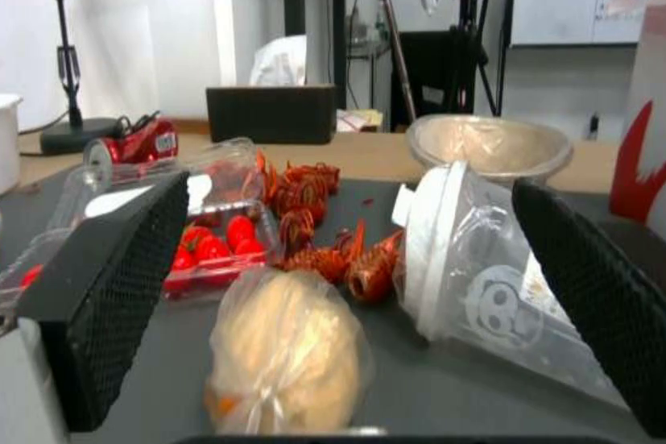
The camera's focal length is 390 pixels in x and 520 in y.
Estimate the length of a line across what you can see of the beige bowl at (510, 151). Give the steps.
Physical size ≈ 16.0 cm
Opposite edges: (407, 135), (567, 161)
Apparent size = √((567 − 407)² + (161 − 135)²) = 162 px
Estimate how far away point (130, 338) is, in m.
0.089
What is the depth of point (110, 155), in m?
0.515
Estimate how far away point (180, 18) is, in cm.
77.4
